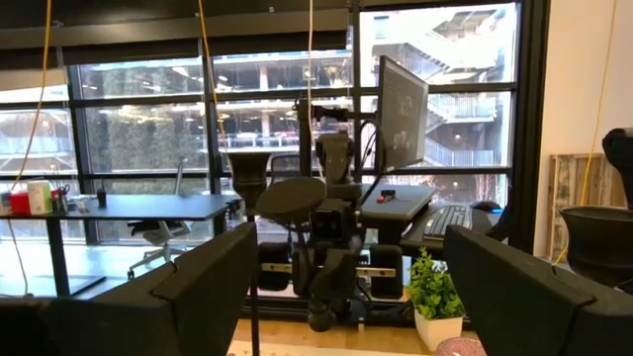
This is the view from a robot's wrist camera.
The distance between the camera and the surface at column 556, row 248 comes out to 3.05 m.
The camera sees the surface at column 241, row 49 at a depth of 3.19 m.
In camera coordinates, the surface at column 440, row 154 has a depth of 3.34 m.
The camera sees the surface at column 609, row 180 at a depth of 2.88 m.
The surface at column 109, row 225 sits 3.53 m from the camera.
